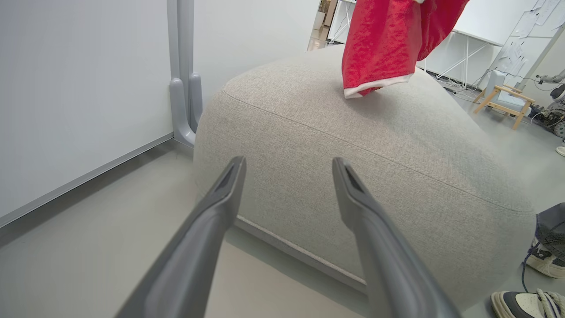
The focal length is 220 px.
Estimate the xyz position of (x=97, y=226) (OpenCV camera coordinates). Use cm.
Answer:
(-39.2, 15.8, 43.9)

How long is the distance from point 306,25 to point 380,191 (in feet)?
3.88

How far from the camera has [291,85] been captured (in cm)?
36.6

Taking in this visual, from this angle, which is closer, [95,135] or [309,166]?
[309,166]

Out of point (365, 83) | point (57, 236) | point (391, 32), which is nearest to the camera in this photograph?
point (391, 32)

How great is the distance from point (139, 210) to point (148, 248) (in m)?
0.11

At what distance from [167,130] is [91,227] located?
294 millimetres

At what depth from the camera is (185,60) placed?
0.57m

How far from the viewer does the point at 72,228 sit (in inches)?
16.58

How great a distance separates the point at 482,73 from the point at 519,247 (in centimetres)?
396.7

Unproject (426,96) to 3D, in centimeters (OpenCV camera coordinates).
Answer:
(32.0, -12.3, 47.1)

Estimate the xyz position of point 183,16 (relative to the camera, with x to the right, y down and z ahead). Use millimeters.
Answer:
(-240, -328, 512)

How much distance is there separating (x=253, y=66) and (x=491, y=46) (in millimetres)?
3729

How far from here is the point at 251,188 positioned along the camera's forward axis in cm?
35.6

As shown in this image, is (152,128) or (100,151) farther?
(152,128)

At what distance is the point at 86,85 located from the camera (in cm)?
38.3

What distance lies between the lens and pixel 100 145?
17.78 inches

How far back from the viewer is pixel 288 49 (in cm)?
112.1

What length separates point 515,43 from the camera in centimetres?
251.6

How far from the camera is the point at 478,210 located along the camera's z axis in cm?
26.5

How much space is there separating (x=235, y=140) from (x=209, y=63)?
436 mm

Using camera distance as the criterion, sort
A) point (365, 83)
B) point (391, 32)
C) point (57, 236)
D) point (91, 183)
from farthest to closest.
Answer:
point (91, 183) → point (57, 236) → point (365, 83) → point (391, 32)

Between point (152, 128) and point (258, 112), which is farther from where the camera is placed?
point (152, 128)
